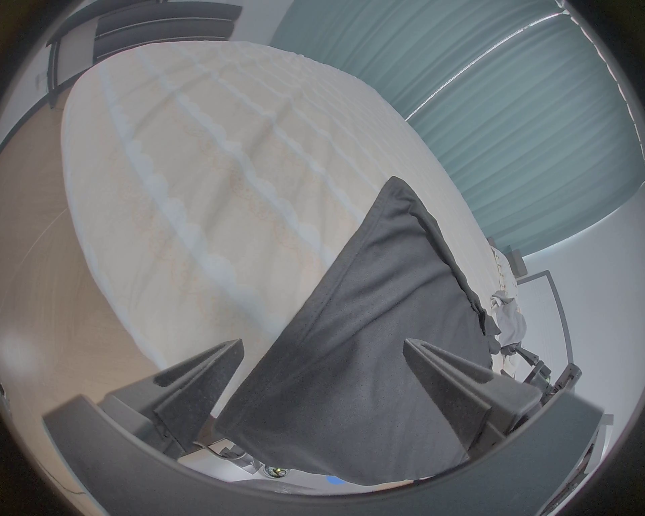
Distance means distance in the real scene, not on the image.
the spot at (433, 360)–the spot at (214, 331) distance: 12 cm
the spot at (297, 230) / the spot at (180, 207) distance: 9 cm
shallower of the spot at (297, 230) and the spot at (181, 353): the spot at (181, 353)
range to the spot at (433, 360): 6 cm
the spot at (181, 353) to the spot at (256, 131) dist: 22 cm
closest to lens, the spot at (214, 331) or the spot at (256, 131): the spot at (214, 331)
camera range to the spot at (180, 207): 10 cm
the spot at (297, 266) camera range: 14 cm
